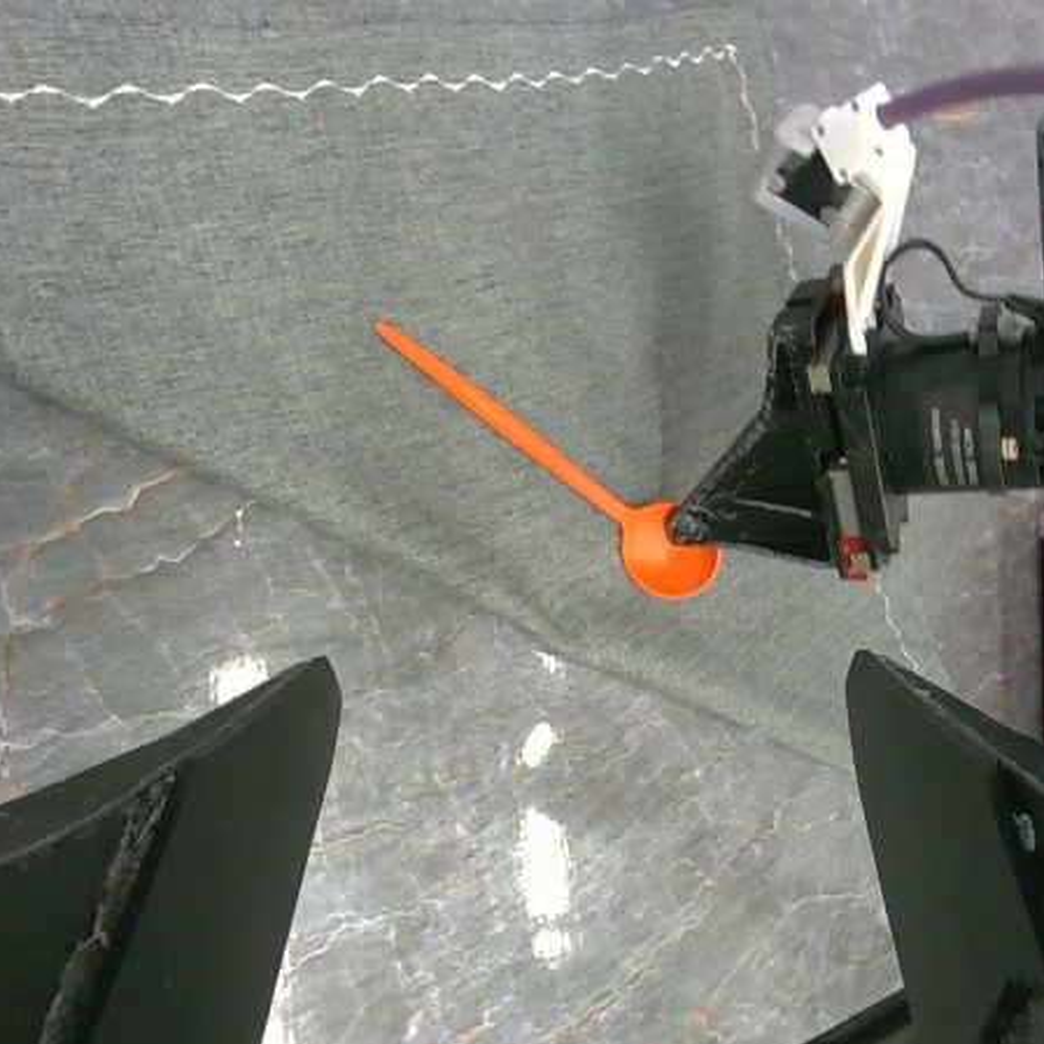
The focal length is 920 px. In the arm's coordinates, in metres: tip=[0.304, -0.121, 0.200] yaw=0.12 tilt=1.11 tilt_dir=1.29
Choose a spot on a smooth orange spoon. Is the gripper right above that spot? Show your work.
Smooth orange spoon: pixel (667, 569)
Spot straight below the gripper: (235, 661)
Offset right in the picture ≈ 0.184 m
Offset up in the picture ≈ 0.039 m
Picture right, in the arm's axes = (cos(yaw), sin(yaw)) = (cos(0.12), sin(0.12)) = (0.993, 0.120)
Picture up, in the arm's axes = (-sin(yaw), cos(yaw)) = (-0.120, 0.993)
Move = offset right × picture right + offset up × picture up = 0.184 × (0.993, 0.120) + 0.039 × (-0.120, 0.993) = (0.178, 0.061) m
Target = tip + move = (0.304, -0.121) + (0.178, 0.061) = (0.482, -0.060) m
Length of the move = √(0.178² + 0.061²) = 0.188 m
Lined up (within 0.02 m)? 0.188 ≥ 0.02, so no
